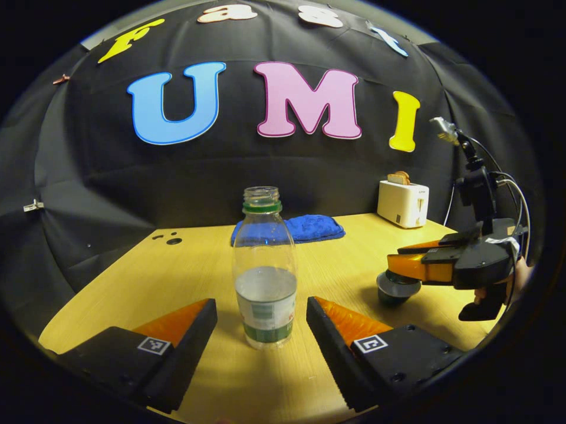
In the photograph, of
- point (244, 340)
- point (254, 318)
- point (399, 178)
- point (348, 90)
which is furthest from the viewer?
point (399, 178)

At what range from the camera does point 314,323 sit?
0.122 metres

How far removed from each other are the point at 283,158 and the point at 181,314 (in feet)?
1.679

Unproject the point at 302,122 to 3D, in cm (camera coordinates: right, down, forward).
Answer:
(6.4, -29.6, 49.1)

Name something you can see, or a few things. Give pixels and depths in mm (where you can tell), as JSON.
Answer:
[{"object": "teacup", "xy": [395, 289], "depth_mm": 221}, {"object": "water bottle", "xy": [264, 271]}]

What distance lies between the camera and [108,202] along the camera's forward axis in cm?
42.9

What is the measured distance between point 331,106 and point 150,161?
22.74 inches

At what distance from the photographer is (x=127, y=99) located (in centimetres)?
32.0

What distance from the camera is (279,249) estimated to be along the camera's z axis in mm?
145

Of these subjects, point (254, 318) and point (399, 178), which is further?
point (399, 178)

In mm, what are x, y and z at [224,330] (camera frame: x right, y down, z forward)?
(-76, 190, 206)

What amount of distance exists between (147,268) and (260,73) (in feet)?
2.181

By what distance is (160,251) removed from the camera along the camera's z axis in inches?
16.66

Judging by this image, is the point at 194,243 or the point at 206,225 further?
the point at 206,225

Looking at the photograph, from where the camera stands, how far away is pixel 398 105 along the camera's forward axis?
525mm

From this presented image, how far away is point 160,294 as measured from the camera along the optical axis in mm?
262

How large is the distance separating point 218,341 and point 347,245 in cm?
38.3

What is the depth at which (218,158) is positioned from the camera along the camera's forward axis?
1.618 ft
